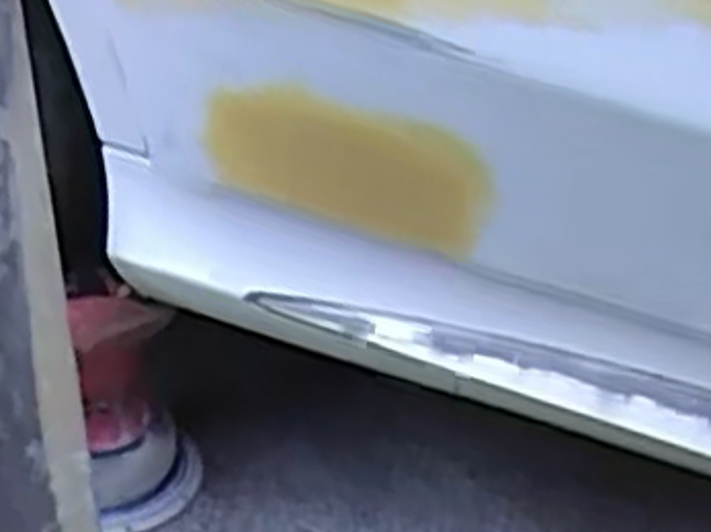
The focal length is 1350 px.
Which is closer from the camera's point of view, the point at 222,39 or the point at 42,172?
the point at 222,39

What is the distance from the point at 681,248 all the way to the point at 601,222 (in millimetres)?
43

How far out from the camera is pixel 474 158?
701 millimetres

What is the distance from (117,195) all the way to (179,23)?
0.15 metres

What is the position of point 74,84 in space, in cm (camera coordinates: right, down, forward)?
(-17.6, -11.4, 84.0)

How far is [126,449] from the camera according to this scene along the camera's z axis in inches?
40.07

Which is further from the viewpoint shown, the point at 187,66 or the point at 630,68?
the point at 187,66

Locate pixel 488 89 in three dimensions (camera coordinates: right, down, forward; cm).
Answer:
(6.5, -8.7, 66.3)

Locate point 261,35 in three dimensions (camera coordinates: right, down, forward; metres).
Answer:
(-0.051, -0.124, 0.724)

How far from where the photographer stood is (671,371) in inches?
29.68

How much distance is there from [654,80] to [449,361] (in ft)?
0.73

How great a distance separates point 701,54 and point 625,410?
22.4 cm

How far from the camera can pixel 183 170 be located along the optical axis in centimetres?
82.1

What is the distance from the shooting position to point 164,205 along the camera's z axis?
844mm

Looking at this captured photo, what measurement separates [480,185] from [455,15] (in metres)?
0.09

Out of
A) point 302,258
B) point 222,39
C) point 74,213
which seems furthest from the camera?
point 74,213

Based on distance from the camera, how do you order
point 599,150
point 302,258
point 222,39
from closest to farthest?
point 599,150
point 222,39
point 302,258

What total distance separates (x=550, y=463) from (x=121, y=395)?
0.33 metres

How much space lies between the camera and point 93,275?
95.1cm

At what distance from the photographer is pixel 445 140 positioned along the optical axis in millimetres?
702

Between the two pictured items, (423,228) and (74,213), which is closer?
(423,228)

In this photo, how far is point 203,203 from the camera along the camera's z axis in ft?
2.73

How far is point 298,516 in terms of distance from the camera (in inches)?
40.93
